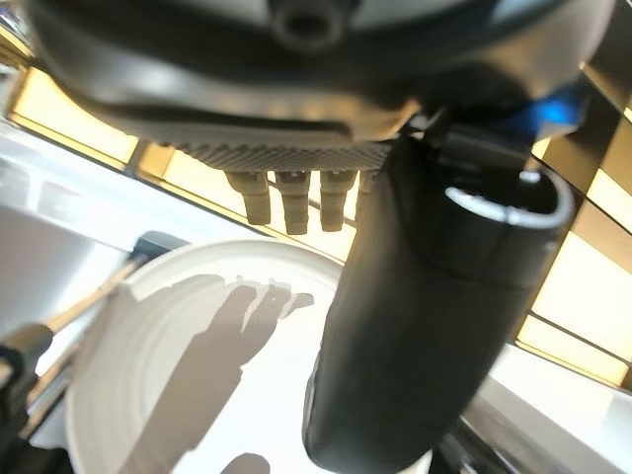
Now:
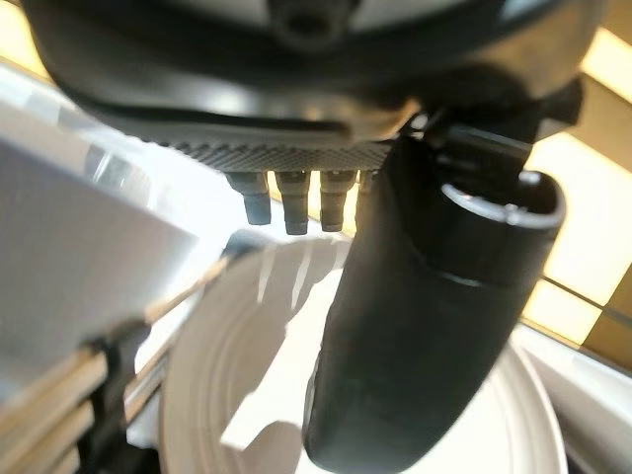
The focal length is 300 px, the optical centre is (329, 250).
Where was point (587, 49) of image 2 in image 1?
on the gripper
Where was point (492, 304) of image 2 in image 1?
on the gripper
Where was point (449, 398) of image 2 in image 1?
on the gripper
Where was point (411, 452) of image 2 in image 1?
on the gripper
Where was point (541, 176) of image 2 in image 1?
on the gripper
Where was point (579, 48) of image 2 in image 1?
on the gripper
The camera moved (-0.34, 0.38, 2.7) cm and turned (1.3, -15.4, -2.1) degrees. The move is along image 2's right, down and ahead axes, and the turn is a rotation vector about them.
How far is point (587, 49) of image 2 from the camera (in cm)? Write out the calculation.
Same point in image 1: it moves with the camera, so can't triangulate
Depth by eye: about 4.9 cm
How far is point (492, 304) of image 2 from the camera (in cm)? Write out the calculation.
Same point in image 1: it moves with the camera, so can't triangulate
Depth by eye: about 4.9 cm
